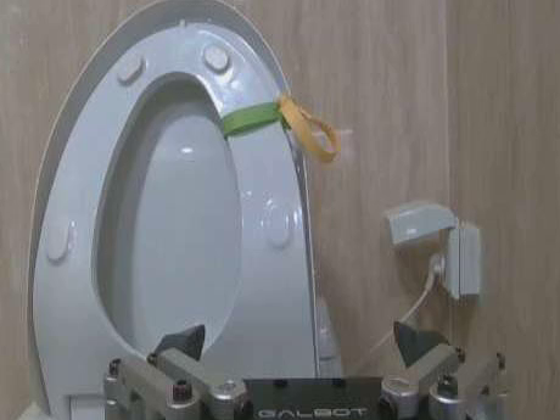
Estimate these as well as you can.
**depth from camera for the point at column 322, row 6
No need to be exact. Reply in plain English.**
Its depth is about 84 cm.

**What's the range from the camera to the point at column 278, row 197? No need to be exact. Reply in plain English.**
The depth is 51 cm.

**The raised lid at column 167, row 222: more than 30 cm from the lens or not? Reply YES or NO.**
YES

